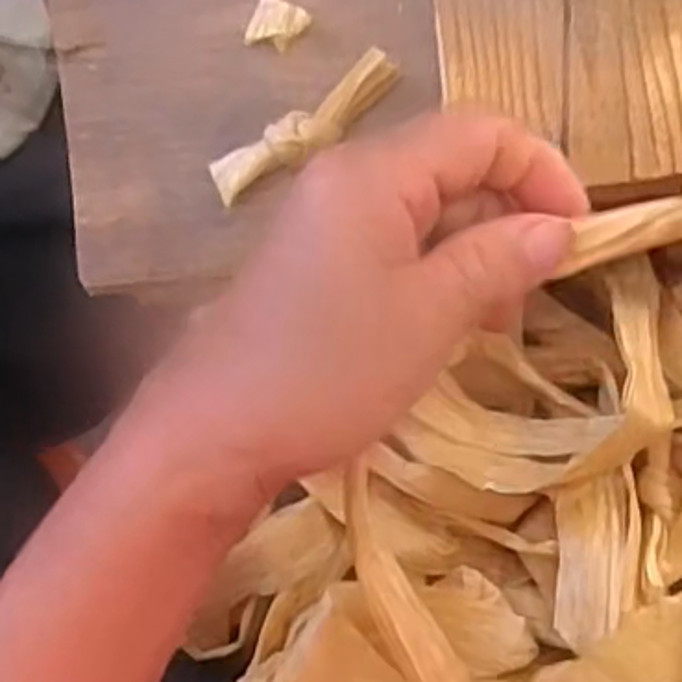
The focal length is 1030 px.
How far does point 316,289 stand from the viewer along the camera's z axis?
9.78 inches

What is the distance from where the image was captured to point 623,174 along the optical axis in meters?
0.36

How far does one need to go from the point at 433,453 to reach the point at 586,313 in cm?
10.2

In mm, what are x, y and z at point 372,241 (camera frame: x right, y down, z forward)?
(8, -24, 253)

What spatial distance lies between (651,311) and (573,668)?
136mm

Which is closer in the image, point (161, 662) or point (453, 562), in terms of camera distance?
point (161, 662)

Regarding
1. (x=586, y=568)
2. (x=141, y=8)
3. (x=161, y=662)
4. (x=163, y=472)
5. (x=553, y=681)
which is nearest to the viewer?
(x=163, y=472)

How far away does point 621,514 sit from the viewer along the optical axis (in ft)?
1.24

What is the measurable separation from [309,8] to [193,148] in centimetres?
6.7

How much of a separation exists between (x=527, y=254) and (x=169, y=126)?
17.9cm

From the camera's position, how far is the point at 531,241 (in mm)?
273

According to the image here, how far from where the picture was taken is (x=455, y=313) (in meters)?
0.26

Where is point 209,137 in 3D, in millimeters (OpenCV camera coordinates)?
(-49, -75, 397)

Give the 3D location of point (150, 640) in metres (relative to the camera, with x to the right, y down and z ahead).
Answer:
(-0.050, 0.079, 0.264)

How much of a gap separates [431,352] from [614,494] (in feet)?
0.52

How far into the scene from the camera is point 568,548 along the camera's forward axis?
0.37 m

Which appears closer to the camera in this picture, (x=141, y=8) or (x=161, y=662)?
(x=161, y=662)

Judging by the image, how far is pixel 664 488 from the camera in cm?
38.5

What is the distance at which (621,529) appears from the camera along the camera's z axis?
0.38 metres

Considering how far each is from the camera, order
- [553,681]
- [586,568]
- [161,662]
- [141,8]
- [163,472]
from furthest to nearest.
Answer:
[141,8]
[586,568]
[553,681]
[161,662]
[163,472]

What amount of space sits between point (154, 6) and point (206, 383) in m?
0.21

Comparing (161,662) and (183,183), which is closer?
(161,662)

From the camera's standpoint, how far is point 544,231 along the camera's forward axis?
0.899ft
